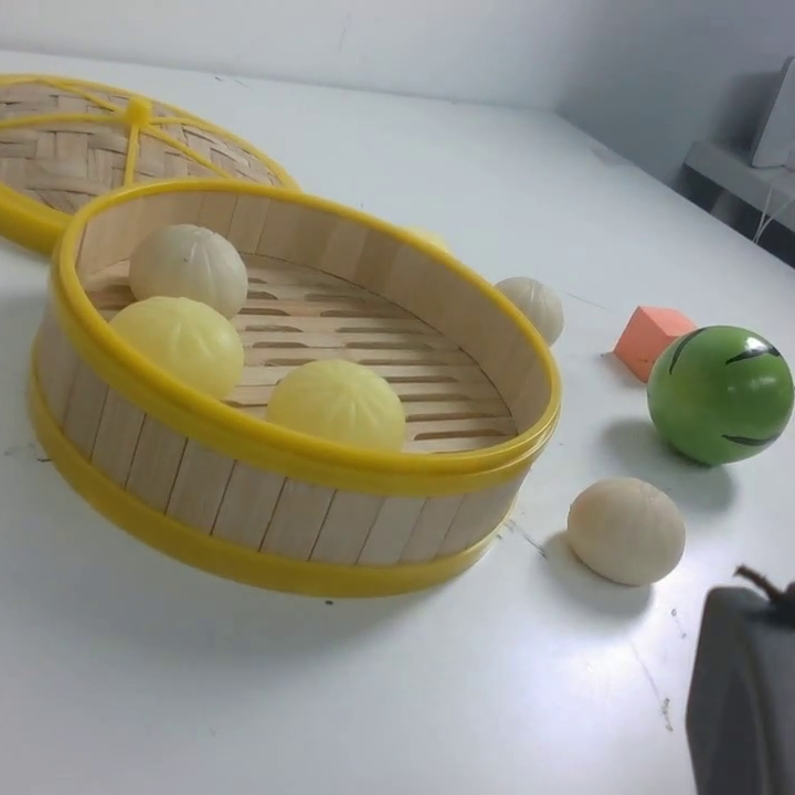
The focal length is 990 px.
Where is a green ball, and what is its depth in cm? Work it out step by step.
Position in the image: (720, 394)
Endpoints: (650, 416), (791, 372)
Size in the image = √((791 - 650)² + (416 - 372)²) = 148 px
Physical size ≈ 7.5 cm
Distance = focal length × physical size / size in the image = 990 × 7.5 / 148 = 50.2 cm
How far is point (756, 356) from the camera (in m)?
0.526
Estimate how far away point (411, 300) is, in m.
0.521
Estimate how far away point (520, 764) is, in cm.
34.1
